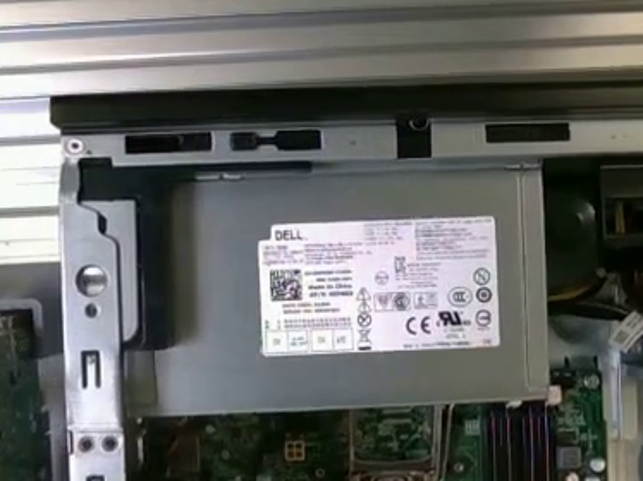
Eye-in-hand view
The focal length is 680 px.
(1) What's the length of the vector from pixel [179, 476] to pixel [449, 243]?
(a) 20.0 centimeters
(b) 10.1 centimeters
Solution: (a) 20.0 centimeters
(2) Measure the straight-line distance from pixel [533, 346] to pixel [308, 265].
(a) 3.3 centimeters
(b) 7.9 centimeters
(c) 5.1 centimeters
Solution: (b) 7.9 centimeters
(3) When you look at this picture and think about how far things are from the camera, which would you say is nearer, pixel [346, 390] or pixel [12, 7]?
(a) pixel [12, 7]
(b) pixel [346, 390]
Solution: (b) pixel [346, 390]
